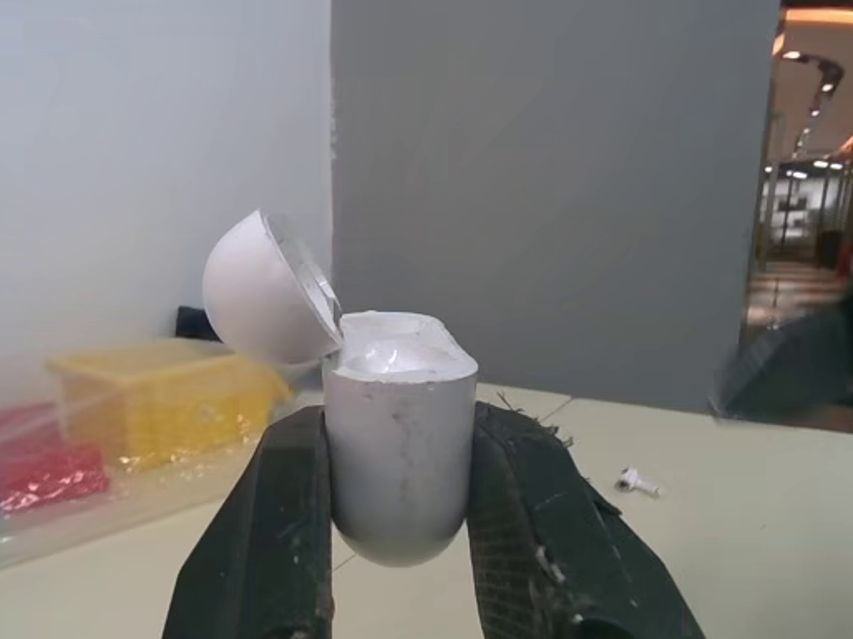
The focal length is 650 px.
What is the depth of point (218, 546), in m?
0.07
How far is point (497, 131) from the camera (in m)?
0.84
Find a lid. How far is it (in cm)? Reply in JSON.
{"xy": [272, 311], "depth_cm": 8.4}
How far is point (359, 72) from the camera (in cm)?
89.8
